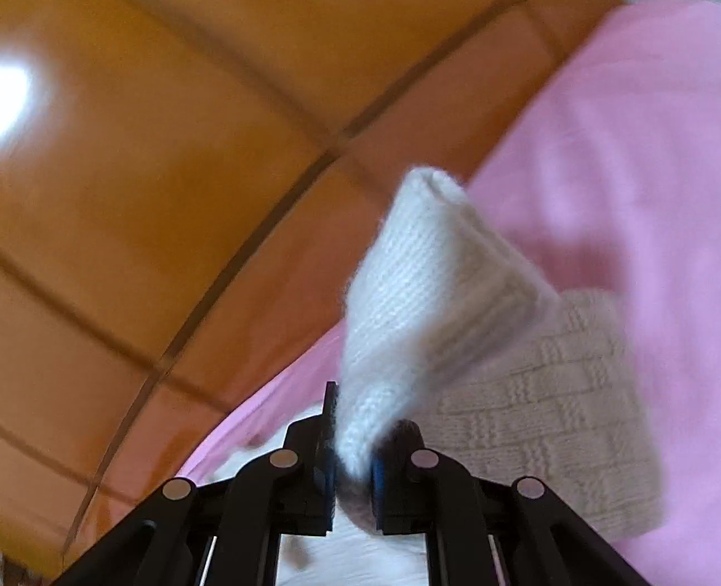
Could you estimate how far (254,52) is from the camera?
0.333 metres

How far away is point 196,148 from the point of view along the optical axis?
1.186 ft

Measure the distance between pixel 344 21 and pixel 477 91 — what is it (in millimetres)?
219

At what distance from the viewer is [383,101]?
41.1cm

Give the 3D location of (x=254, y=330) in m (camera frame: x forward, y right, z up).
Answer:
(0.486, -0.153, -0.053)

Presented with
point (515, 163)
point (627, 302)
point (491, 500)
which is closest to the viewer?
point (491, 500)

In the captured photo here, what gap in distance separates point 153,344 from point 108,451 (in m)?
0.276

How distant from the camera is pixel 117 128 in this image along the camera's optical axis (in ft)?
1.007

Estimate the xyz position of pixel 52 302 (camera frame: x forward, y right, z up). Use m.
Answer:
(0.345, -0.432, -0.005)

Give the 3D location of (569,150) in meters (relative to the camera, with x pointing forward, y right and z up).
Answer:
(0.298, 0.222, 0.153)

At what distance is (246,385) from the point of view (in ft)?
1.697

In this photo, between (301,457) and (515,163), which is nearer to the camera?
(301,457)

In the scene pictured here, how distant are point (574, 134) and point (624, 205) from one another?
13.2cm

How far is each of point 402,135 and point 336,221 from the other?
5.97 inches

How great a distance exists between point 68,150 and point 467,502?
0.495 meters

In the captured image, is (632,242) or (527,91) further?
(527,91)

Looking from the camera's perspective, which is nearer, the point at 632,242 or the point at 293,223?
the point at 632,242

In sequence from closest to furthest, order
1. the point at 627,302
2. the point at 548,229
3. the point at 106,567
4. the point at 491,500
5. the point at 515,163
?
the point at 106,567 → the point at 491,500 → the point at 627,302 → the point at 548,229 → the point at 515,163

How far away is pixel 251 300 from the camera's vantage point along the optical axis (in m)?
0.467

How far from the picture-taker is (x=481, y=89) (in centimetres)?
43.9

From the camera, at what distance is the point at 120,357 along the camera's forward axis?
42.0cm

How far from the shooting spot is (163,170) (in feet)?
1.168
